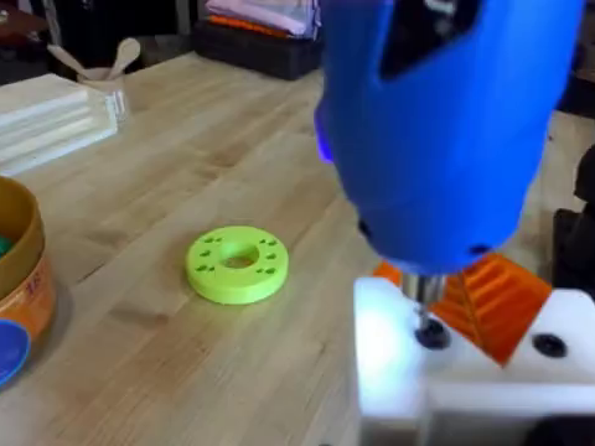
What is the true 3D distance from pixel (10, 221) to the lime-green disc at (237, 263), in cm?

Approximately 17.5 cm

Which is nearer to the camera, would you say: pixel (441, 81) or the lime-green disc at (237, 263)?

Pixel (441, 81)

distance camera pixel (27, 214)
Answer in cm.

Approximately 33.3 cm

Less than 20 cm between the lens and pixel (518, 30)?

Yep

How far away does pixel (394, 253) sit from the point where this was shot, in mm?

Approximately 119 mm

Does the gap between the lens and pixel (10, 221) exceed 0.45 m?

Nope

